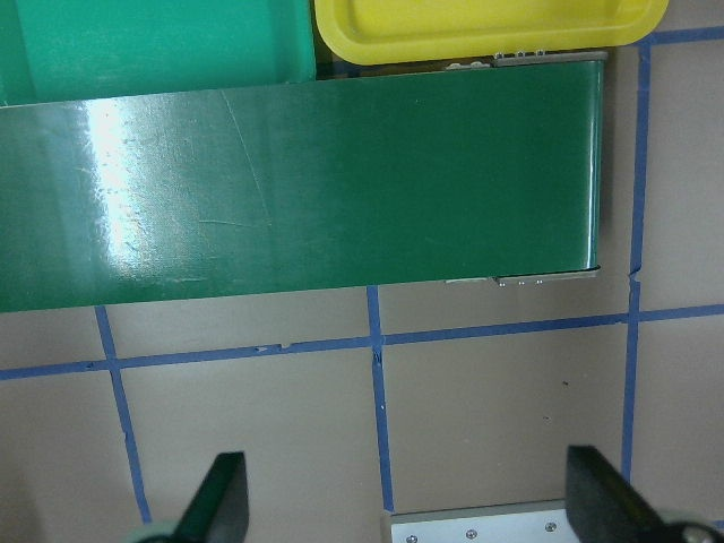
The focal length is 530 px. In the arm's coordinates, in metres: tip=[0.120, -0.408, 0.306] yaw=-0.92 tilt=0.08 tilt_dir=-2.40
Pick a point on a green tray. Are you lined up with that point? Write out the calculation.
Green tray: pixel (69, 50)
Going straight down, the gripper lands at: (377, 285)
Error right in the image ≈ -0.241 m
Error up in the image ≈ 0.186 m
Image right, in the arm's axes = (cos(yaw), sin(yaw)) = (cos(-0.92), sin(-0.92)) = (0.606, -0.796)
Image up, in the arm's axes = (-sin(yaw), cos(yaw)) = (0.796, 0.606)
Move = error right × image right + error up × image up = -0.241 × (0.606, -0.796) + 0.186 × (0.796, 0.606) = (0.002, 0.305) m
Target = tip + move = (0.120, -0.408) + (0.002, 0.305) = (0.122, -0.103) m
Length of the move = √(0.002² + 0.305²) = 0.305 m
Lined up (within 0.02 m)? 0.305 ≥ 0.02, so no
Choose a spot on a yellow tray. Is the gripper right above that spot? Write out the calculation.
Yellow tray: pixel (365, 31)
Going straight down, the gripper lands at: (377, 285)
Error right in the image ≈ -0.005 m
Error up in the image ≈ 0.195 m
Image right, in the arm's axes = (cos(yaw), sin(yaw)) = (cos(-0.92), sin(-0.92)) = (0.606, -0.796)
Image up, in the arm's axes = (-sin(yaw), cos(yaw)) = (0.796, 0.606)
Move = error right × image right + error up × image up = -0.005 × (0.606, -0.796) + 0.195 × (0.796, 0.606) = (0.152, 0.122) m
Target = tip + move = (0.120, -0.408) + (0.152, 0.122) = (0.272, -0.286) m
Length of the move = √(0.152² + 0.122²) = 0.195 m
Lined up (within 0.02 m)? 0.195 ≥ 0.02, so no
